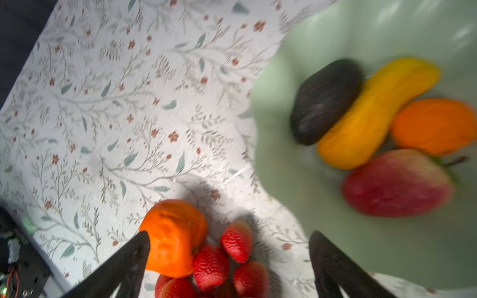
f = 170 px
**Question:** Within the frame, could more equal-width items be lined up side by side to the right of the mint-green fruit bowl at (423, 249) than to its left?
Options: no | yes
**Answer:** no

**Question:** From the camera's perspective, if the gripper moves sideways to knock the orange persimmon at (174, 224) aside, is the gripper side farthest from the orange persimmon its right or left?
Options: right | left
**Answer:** right

